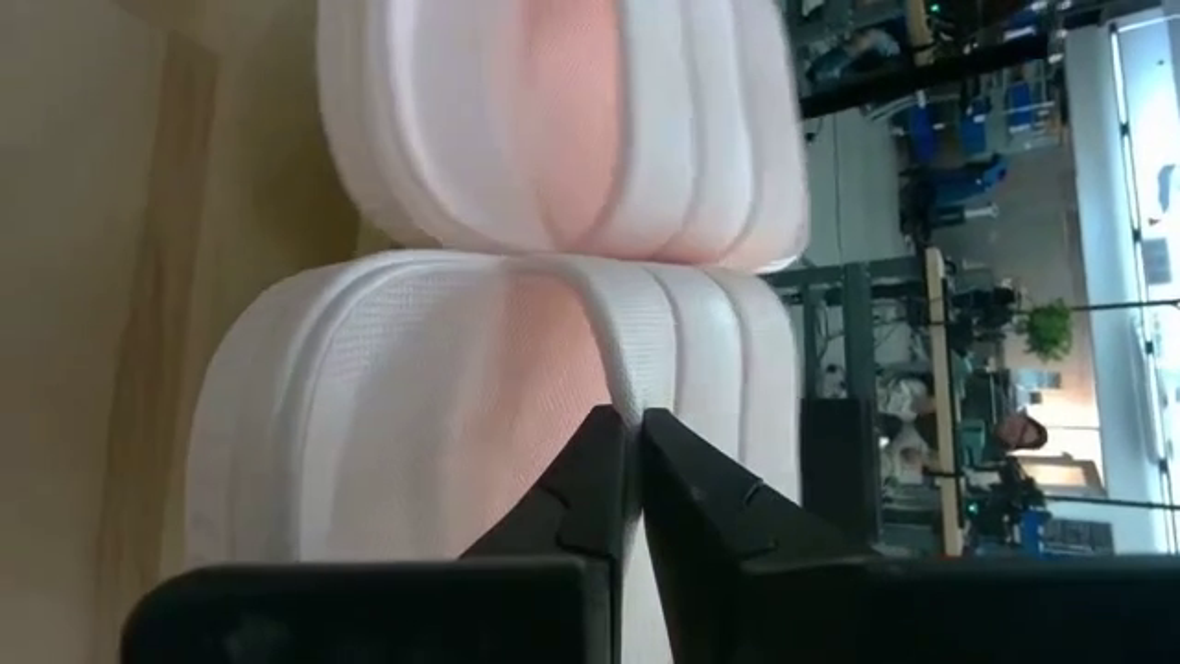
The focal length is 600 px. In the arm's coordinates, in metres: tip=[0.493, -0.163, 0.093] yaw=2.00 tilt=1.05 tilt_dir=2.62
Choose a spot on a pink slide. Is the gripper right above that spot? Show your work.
Pink slide: at (559, 144)
Spot straight below the gripper: (563, 430)
Offset right in the picture ≈ -0.001 m
Offset up in the picture ≈ 0.060 m
Picture right, in the arm's axes = (cos(yaw), sin(yaw)) = (cos(2.00), sin(2.00)) = (-0.416, 0.909)
Picture up, in the arm's axes = (-sin(yaw), cos(yaw)) = (-0.909, -0.416)
Move = offset right * picture right + offset up * picture up = -0.001 * (-0.416, 0.909) + 0.060 * (-0.909, -0.416) = (-0.054, -0.026) m
New position = tip + move = (0.493, -0.163) + (-0.054, -0.026) = (0.439, -0.189) m
Distance to move = sqrt((-0.054)^2 + (-0.026)^2) = 0.060 m
Lined up (within 0.02 m)? 0.060 >= 0.02, so no
